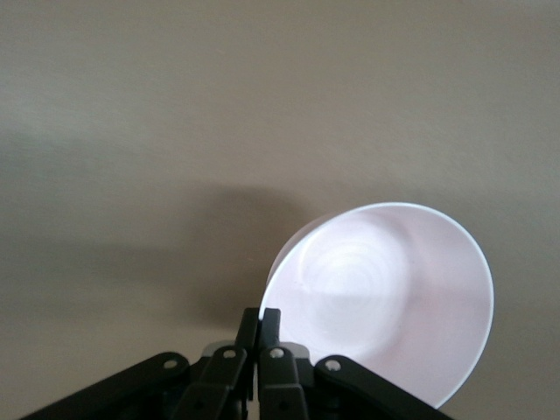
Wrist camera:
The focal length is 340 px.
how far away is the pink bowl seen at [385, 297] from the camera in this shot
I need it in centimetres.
The pink bowl seen at [385, 297] sits about 19.7 centimetres away.

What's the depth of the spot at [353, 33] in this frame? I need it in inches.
Around 10.1 inches.

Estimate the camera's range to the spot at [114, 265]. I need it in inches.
That's 10.1 inches.

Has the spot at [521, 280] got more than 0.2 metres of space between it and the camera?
Yes

